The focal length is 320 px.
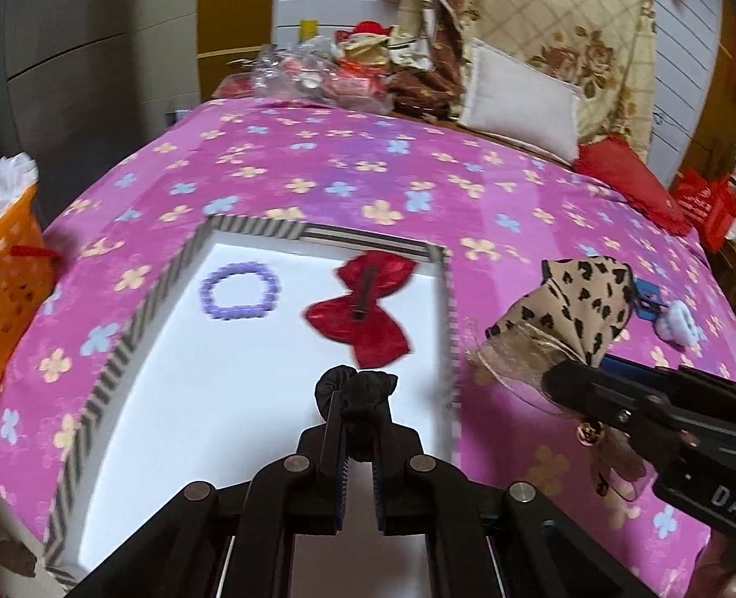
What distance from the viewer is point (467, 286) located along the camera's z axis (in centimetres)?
29.9

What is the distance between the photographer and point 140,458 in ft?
0.50

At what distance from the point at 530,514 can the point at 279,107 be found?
805mm

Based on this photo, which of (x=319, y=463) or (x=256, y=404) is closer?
(x=319, y=463)

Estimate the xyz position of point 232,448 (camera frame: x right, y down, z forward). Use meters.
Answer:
(-0.085, 0.093, 0.173)

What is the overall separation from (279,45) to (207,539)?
1.21 metres

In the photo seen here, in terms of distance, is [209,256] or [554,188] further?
[554,188]

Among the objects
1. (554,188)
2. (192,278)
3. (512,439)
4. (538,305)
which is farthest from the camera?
(554,188)

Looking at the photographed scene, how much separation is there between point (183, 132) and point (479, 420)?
0.65 m

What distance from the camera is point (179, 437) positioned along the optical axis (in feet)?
0.56

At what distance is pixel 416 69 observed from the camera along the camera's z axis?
745 mm

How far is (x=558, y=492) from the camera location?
17.2cm

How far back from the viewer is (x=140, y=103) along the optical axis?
1.04 meters

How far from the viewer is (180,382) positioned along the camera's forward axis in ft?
0.64

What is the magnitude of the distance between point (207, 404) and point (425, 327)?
0.17 meters

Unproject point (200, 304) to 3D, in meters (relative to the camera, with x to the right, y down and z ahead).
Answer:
(-0.140, 0.003, 0.244)

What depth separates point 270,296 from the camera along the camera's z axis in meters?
0.25
